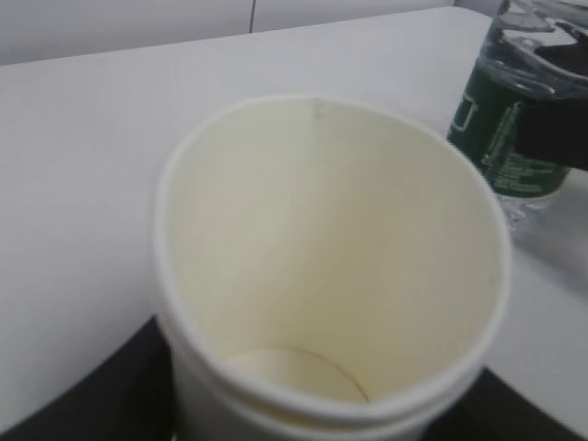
- At what distance from the camera does the bottle at (490, 121) appear? Report lengths in inches. No need to be exact.
- 9 inches
- At what distance from the camera does the spot at (246, 404) appear? Report lengths in inches. No need to be exact.
- 3 inches
- At what distance from the camera does the spot at (246, 193) appear? Report lengths in inches. No need to be exact.
- 5 inches
- At what distance from the camera does the spot at (41, 222) appear? Report lengths in inches. No need to be exact.
- 8 inches
- At what distance from the camera does the spot at (380, 277) appear? Report lengths in inches. No need to be exact.
- 5 inches
- At what distance from the camera does the spot at (356, 281) appear? Report lengths in inches. No need to be exact.
- 5 inches
